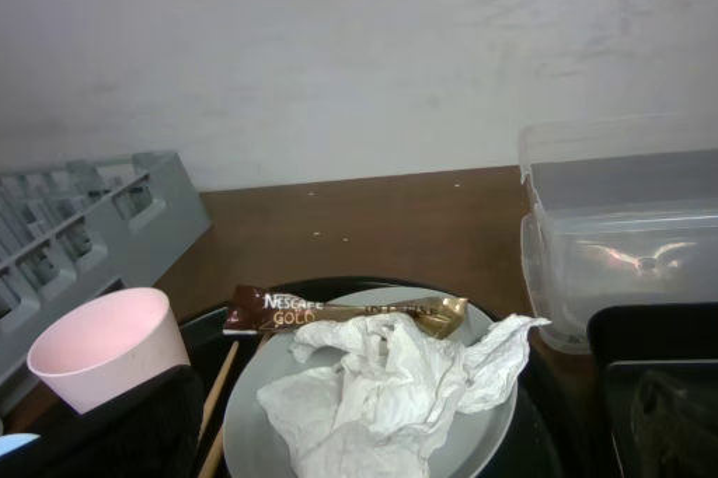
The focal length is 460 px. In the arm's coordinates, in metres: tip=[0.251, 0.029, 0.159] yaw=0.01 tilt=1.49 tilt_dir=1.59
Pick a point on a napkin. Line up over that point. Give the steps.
Napkin: pixel (390, 380)
Spot straight below the gripper: below the image
Offset right in the image ≈ -0.043 m
Offset up in the image ≈ 0.154 m
Image right, in the arm's axes = (cos(yaw), sin(yaw)) = (cos(0.01), sin(0.01)) = (1.000, 0.010)
Image up, in the arm's axes = (-sin(yaw), cos(yaw)) = (-0.010, 1.000)
Move = offset right × image right + offset up × image up = -0.043 × (1.000, 0.010) + 0.154 × (-0.010, 1.000) = (-0.045, 0.154) m
Goal = tip + move = (0.251, 0.029) + (-0.045, 0.154) = (0.206, 0.183) m
Distance to move = √((-0.045)² + 0.154²) = 0.160 m
Lined up before the move (within 0.02 m)? 0.160 ≥ 0.02, so no
